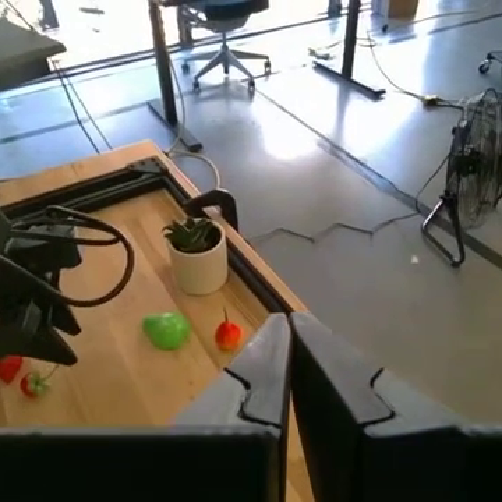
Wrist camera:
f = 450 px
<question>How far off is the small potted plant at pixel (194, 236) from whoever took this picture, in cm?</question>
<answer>I'd estimate 58 cm.</answer>
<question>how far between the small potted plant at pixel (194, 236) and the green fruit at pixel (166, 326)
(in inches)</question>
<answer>Close to 5 in.</answer>
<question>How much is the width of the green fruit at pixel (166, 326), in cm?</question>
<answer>About 6 cm.</answer>
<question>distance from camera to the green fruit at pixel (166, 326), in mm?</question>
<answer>About 545 mm.</answer>
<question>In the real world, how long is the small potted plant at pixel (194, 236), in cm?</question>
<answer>That's around 10 cm.</answer>
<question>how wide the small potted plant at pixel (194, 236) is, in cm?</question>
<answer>I'd estimate 7 cm.</answer>
